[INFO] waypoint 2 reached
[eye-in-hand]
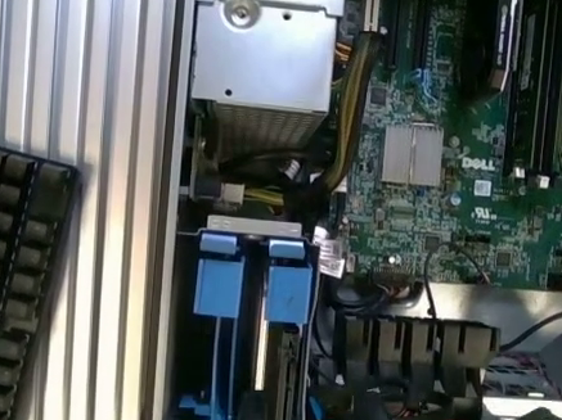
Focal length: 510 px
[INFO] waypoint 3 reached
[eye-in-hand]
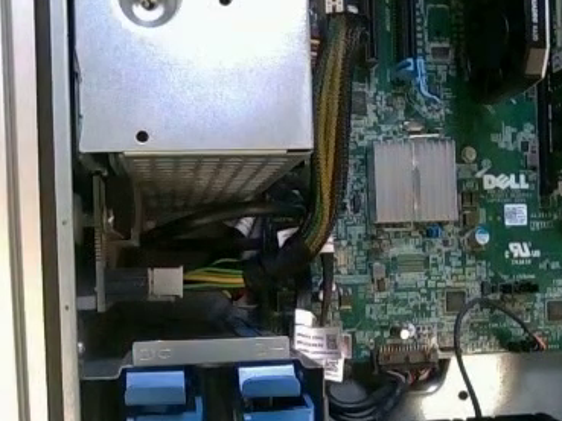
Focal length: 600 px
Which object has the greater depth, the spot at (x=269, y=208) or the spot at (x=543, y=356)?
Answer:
spot at (x=543, y=356)
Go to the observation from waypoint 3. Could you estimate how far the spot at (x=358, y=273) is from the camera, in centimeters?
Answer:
31.9
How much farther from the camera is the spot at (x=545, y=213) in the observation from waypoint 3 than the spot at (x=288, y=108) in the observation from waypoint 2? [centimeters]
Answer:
10.6
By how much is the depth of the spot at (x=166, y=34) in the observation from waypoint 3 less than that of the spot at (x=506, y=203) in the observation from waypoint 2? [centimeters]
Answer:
23.4
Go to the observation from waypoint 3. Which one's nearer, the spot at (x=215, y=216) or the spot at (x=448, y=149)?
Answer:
spot at (x=215, y=216)
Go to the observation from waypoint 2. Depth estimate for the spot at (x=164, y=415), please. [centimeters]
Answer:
22.4
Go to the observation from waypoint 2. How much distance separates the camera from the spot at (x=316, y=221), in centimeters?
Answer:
33.0
